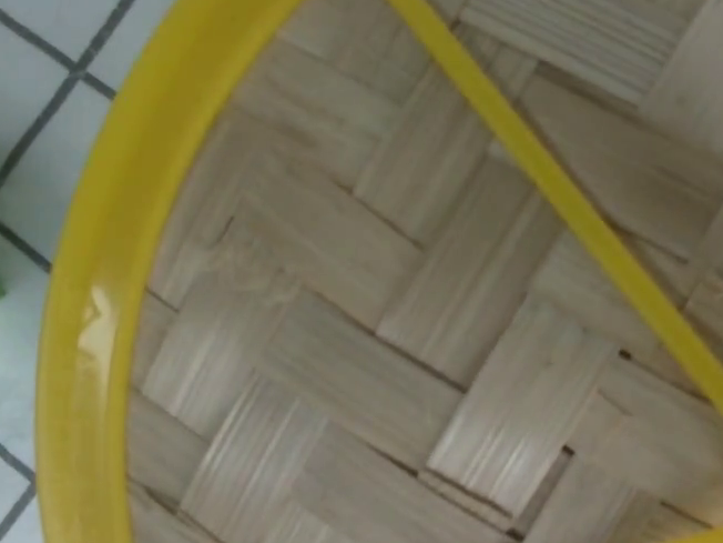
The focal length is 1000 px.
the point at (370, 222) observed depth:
14.4 cm.
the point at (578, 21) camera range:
13.8 cm.
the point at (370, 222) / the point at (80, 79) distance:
11.9 cm.
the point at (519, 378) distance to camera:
13.9 cm.
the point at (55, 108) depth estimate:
23.9 cm.
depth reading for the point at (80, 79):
23.7 cm.
